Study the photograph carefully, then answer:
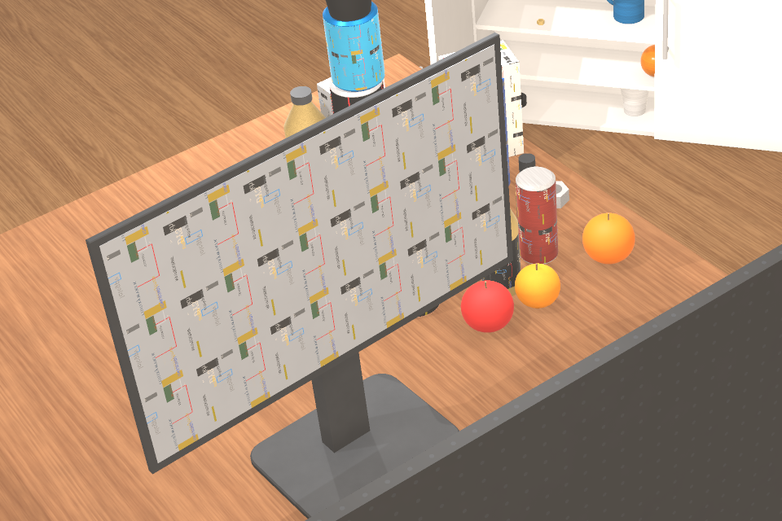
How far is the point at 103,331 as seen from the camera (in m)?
2.154

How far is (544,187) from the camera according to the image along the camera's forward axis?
2093mm

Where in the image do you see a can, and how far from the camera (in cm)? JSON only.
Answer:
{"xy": [537, 215], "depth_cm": 211.7}

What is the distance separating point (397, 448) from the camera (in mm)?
1916

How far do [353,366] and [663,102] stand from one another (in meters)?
2.113

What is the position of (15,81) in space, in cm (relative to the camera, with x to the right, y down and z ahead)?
(-103.4, -49.3, 437.3)

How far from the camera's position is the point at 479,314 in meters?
2.039

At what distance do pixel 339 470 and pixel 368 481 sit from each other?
41mm

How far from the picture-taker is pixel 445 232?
1846 mm

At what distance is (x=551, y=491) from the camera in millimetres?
1774

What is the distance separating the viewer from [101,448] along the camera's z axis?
1978mm

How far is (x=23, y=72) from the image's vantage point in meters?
4.406

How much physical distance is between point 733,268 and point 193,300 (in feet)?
6.779

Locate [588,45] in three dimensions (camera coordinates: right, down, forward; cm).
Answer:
(49.3, -53.8, 396.0)

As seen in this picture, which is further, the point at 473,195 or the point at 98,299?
the point at 98,299

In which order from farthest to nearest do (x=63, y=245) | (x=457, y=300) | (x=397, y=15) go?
(x=397, y=15) > (x=63, y=245) > (x=457, y=300)

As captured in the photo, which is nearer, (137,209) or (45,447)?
(45,447)

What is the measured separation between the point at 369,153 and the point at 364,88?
1.522 feet
